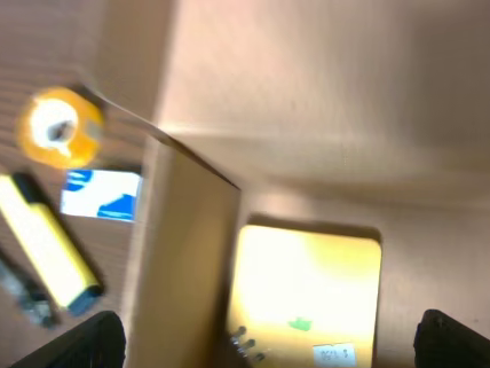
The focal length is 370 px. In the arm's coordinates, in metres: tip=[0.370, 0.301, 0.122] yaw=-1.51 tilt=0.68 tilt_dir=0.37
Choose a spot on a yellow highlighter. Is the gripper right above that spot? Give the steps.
Yellow highlighter: pixel (70, 281)
Spot straight below the gripper: (314, 311)
Error right in the image: about -0.156 m
Error up in the image: about 0.016 m
Image right, in the arm's axes = (cos(yaw), sin(yaw)) = (cos(-1.51), sin(-1.51)) = (0.061, -0.998)
Image up, in the arm's axes = (-sin(yaw), cos(yaw)) = (0.998, 0.061)
Move = error right * image right + error up * image up = -0.156 * (0.061, -0.998) + 0.016 * (0.998, 0.061) = (0.006, 0.157) m
Target = tip + move = (0.370, 0.301) + (0.006, 0.157) = (0.376, 0.458) m
Distance to move = sqrt(0.006^2 + 0.157^2) = 0.157 m
Lined up (within 0.02 m)? 0.157 >= 0.02, so no
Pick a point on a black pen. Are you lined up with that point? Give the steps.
Black pen: pixel (14, 280)
Spot straight below the gripper: (314, 311)
Error right in the image: about -0.208 m
Error up in the image: about 0.016 m
Image right, in the arm's axes = (cos(yaw), sin(yaw)) = (cos(-1.51), sin(-1.51)) = (0.061, -0.998)
Image up, in the arm's axes = (-sin(yaw), cos(yaw)) = (0.998, 0.061)
Move = error right * image right + error up * image up = -0.208 * (0.061, -0.998) + 0.016 * (0.998, 0.061) = (0.003, 0.209) m
Target = tip + move = (0.370, 0.301) + (0.003, 0.209) = (0.373, 0.510) m
Distance to move = sqrt(0.003^2 + 0.209^2) = 0.209 m
Lined up (within 0.02 m)? 0.209 >= 0.02, so no
